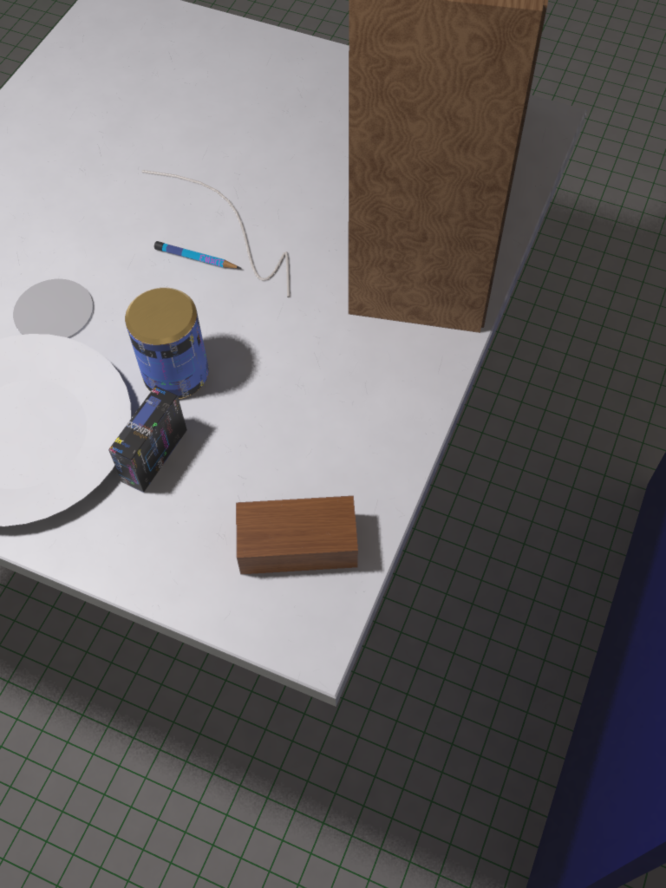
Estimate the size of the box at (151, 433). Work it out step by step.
Actual size ≈ 10.5 cm
Opposite edges: (120, 478), (178, 396)
Size in pixels = √((178 − 120)² + (478 − 396)²) = 100 px
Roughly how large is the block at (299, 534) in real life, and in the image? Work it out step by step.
Actual size ≈ 11.6 cm
Opposite edges: (236, 538), (356, 531)
Size in pixels = √((356 − 236)² + (538 − 531)²) = 120 px
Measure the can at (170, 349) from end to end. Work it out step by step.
Actual size ≈ 12.4 cm
Opposite edges: (152, 289), (185, 396)
Size in pixels = √((185 − 152)² + (396 − 289)²) = 112 px
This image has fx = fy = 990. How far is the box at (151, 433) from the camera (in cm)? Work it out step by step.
Depth = focal length × actual size ÷ size in pixels = 990 × 10.5 ÷ 100 = 104.0 cm
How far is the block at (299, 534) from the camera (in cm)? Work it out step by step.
Depth = focal length × actual size ÷ size in pixels = 990 × 11.6 ÷ 120 = 95.7 cm
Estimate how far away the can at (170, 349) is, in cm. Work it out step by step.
Depth = focal length × actual size ÷ size in pixels = 990 × 12.4 ÷ 112 = 109.6 cm
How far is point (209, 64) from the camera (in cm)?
137.5
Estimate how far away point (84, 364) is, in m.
1.102
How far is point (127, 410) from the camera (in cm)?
106.3
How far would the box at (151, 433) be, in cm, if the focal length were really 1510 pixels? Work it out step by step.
Depth = focal length × actual size ÷ size in pixels = 1510 × 10.5 ÷ 100 = 158.6 cm
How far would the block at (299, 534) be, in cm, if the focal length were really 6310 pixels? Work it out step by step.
Depth = focal length × actual size ÷ size in pixels = 6310 × 11.6 ÷ 120 = 610.0 cm
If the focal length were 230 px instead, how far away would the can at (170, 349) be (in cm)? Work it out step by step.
Depth = focal length × actual size ÷ size in pixels = 230 × 12.4 ÷ 112 = 25.5 cm
